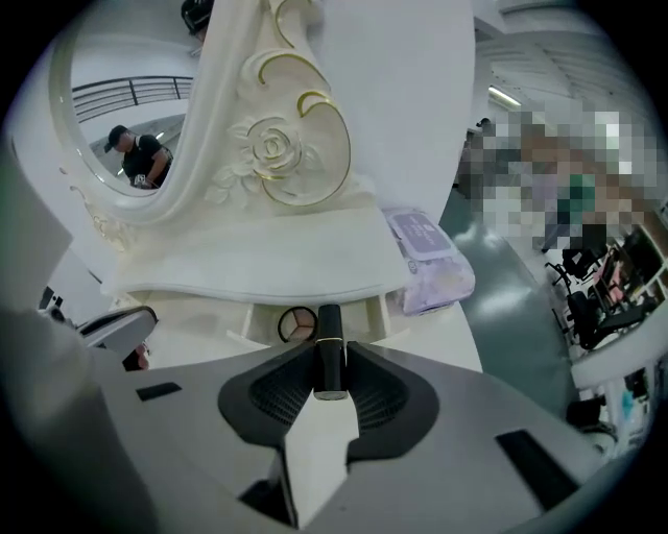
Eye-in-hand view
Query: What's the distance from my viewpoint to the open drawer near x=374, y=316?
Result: approx. 16.7cm
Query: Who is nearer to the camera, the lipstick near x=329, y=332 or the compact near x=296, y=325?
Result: the lipstick
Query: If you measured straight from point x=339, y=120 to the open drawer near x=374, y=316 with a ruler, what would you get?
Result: approx. 21.2cm
